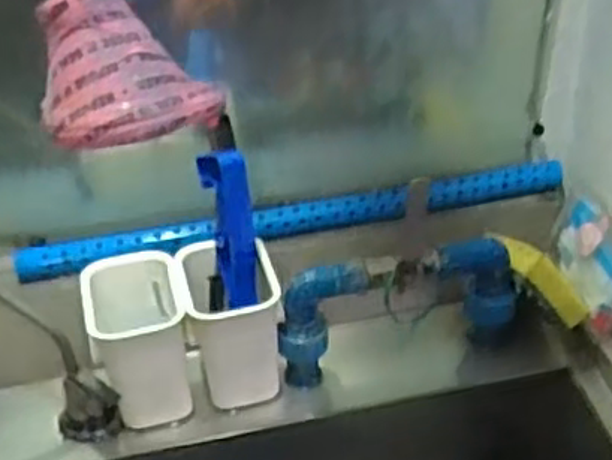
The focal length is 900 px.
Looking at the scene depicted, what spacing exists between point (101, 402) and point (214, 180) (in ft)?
0.634

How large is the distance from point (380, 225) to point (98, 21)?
0.487 m

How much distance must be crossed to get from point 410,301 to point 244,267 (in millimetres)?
134

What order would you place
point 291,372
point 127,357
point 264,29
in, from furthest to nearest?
point 264,29
point 291,372
point 127,357

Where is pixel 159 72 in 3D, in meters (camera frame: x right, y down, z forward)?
(-0.054, -0.058, 0.342)

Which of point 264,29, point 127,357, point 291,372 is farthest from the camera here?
point 264,29

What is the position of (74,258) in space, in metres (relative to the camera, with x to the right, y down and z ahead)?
(-0.192, 0.024, 0.753)

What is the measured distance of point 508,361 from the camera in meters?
0.776

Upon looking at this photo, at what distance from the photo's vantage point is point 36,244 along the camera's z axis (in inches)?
30.23

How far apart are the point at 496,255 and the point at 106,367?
12.31 inches

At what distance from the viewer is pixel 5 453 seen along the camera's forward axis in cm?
70.9

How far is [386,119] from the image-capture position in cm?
76.8

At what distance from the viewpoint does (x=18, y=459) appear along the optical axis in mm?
706

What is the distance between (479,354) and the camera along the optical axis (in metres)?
0.769

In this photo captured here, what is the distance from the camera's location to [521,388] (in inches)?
29.93

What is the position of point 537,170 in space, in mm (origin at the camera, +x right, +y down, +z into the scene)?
(210, -54, 805)

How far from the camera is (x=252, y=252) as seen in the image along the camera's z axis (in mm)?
676

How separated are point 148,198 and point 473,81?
30.3cm

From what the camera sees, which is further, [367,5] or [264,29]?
[264,29]

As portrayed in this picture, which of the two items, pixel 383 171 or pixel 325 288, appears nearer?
pixel 325 288

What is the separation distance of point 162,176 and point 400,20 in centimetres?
25.4

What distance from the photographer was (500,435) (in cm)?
77.9

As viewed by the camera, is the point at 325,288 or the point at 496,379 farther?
the point at 496,379
